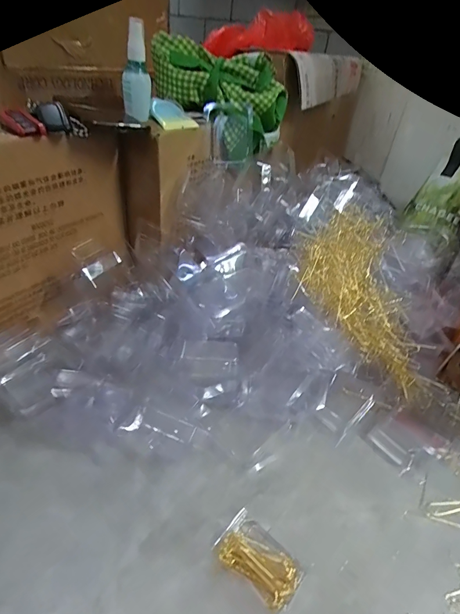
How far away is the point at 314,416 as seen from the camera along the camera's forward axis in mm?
470

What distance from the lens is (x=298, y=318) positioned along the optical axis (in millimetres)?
467

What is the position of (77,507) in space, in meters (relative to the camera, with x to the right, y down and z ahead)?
(-0.155, 0.204, 0.372)

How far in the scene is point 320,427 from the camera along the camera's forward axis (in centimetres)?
46.6

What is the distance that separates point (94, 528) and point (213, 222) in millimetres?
423

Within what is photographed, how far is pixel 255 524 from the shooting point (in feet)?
1.21

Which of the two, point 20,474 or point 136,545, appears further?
point 20,474

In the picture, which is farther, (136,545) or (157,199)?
(157,199)

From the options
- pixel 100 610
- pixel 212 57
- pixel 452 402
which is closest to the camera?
pixel 100 610

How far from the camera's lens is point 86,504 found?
375mm

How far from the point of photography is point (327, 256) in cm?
45.1

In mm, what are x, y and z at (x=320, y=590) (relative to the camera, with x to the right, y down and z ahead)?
(82, 256, 330)

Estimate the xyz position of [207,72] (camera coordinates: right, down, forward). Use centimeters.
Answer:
(-3.5, -36.6, 57.0)

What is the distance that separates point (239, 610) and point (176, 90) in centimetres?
67.5

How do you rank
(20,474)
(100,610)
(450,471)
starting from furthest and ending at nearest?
1. (450,471)
2. (20,474)
3. (100,610)

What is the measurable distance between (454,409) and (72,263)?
1.905 feet

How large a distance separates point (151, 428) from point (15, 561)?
0.17 meters

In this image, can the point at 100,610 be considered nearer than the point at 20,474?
Yes

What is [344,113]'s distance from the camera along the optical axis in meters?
0.87

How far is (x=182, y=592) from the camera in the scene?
0.32 meters

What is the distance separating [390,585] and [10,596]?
0.34 metres

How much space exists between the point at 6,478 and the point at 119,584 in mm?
169

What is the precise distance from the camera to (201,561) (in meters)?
0.34
